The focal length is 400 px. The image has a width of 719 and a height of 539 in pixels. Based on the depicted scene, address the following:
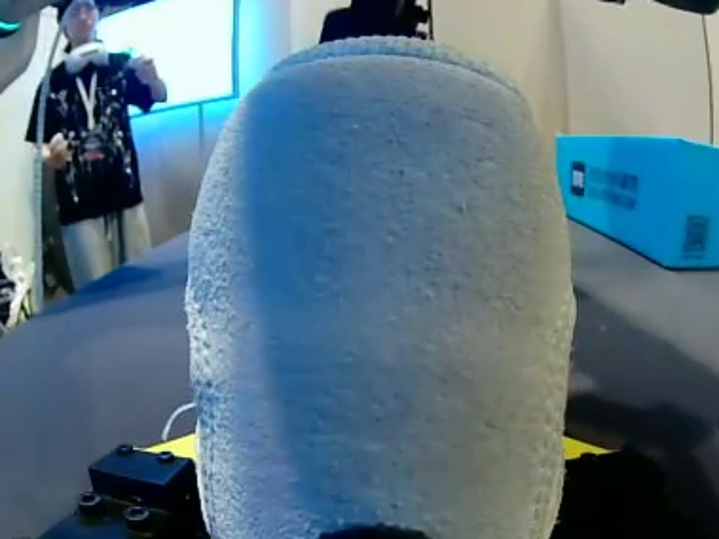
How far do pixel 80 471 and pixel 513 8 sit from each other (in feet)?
6.638

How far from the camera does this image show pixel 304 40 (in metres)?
1.757

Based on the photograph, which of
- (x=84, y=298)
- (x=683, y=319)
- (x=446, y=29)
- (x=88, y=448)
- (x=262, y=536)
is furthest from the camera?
(x=446, y=29)

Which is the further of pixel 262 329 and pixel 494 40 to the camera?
pixel 494 40

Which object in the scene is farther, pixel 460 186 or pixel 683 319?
pixel 683 319

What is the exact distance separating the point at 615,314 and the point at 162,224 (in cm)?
220.2

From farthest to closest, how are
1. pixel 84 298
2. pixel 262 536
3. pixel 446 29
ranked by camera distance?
1. pixel 446 29
2. pixel 84 298
3. pixel 262 536

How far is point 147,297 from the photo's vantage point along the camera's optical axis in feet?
1.083

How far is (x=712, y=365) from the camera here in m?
0.166

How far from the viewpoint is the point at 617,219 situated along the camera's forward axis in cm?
43.9

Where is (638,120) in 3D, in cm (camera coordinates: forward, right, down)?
(147.3, 131.9, -73.1)

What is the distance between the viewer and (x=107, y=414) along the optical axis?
6.55 inches

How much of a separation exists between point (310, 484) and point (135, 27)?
2396mm

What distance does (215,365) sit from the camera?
0.182 feet

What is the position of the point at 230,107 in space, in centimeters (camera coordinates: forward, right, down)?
(185.1, -66.4, -82.9)

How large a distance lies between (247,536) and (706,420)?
7.93 inches

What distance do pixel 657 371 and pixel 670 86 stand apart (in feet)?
6.487

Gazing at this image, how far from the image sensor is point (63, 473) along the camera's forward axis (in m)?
0.122

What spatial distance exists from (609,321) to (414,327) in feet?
0.838

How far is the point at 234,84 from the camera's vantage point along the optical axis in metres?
1.774

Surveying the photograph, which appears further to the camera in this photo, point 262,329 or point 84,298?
point 84,298

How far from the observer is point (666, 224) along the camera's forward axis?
33.2 centimetres

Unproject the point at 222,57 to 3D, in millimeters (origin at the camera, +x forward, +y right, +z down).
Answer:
(1713, -690, -1056)
